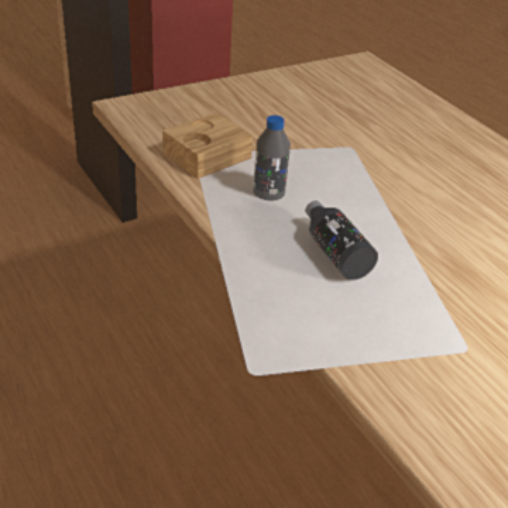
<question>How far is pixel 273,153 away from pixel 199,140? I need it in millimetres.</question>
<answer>197</answer>
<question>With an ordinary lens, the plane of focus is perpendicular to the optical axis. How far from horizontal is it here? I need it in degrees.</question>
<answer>52</answer>
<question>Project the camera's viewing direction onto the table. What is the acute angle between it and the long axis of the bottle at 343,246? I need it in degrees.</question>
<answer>27</answer>
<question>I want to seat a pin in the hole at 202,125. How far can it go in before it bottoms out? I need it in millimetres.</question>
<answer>6</answer>
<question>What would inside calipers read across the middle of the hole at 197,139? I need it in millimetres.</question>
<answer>51</answer>
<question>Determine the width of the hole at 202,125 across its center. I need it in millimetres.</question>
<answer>42</answer>
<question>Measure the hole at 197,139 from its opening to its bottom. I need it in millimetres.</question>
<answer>15</answer>
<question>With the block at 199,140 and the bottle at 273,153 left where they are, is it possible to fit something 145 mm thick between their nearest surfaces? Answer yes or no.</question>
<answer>No.</answer>
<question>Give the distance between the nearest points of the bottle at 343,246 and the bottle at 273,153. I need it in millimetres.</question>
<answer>82</answer>
